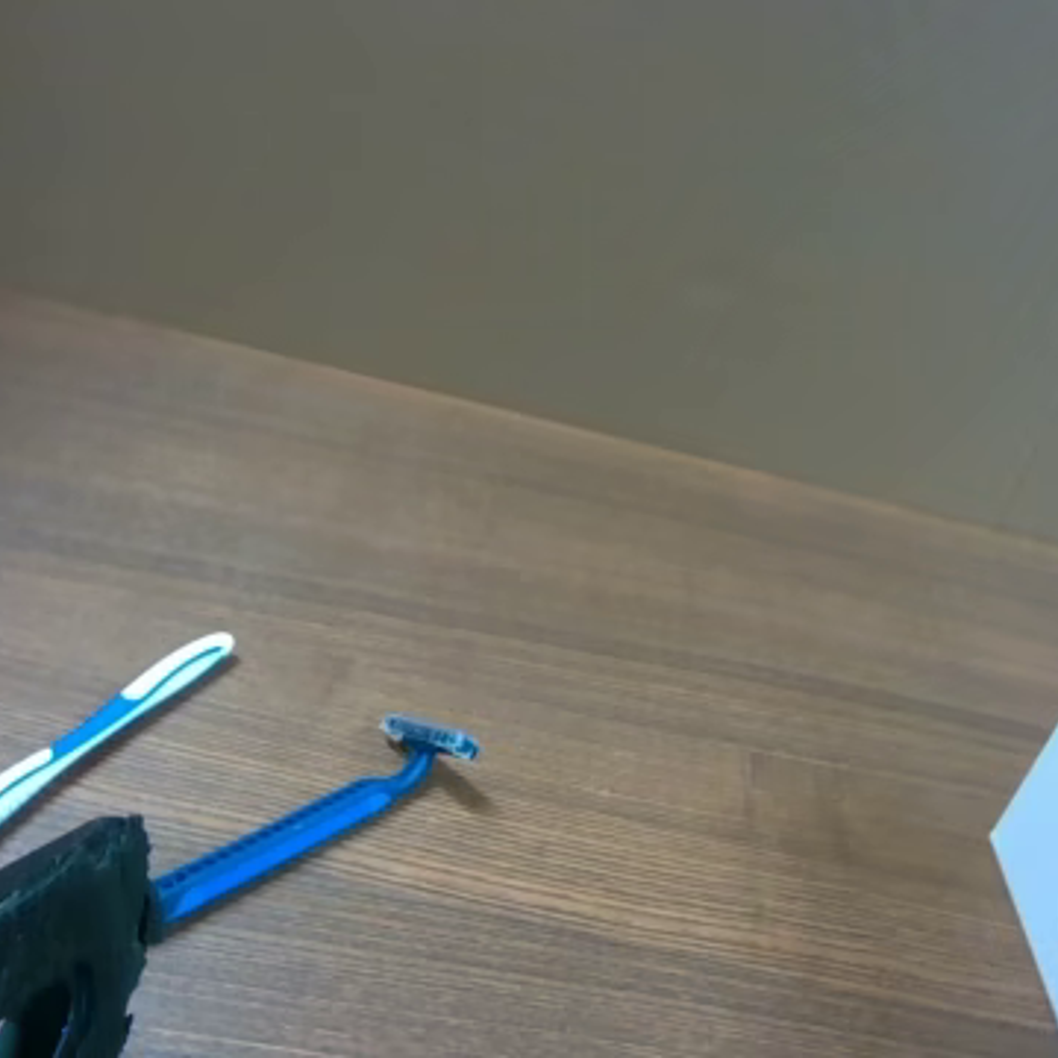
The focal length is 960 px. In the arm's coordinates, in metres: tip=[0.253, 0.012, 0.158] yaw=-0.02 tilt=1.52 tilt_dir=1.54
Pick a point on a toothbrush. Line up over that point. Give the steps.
Toothbrush: pixel (4, 794)
Going straight down, the gripper lands: below the picture
Gap right in the picture ≈ -0.143 m
Gap up in the picture ≈ 0.137 m
Picture right, in the arm's axes = (cos(yaw), sin(yaw)) = (cos(-0.02), sin(-0.02)) = (1.000, -0.020)
Picture up, in the arm's axes = (-sin(yaw), cos(yaw)) = (0.020, 1.000)
Move = gap right * picture right + gap up * picture up = -0.143 * (1.000, -0.020) + 0.137 * (0.020, 1.000) = (-0.140, 0.140) m
Target = tip + move = (0.253, 0.012) + (-0.140, 0.140) = (0.113, 0.152) m
Distance to move = sqrt((-0.140)^2 + 0.140^2) = 0.198 m
Lined up before the move (within 0.02 m)? 0.198 >= 0.02, so no
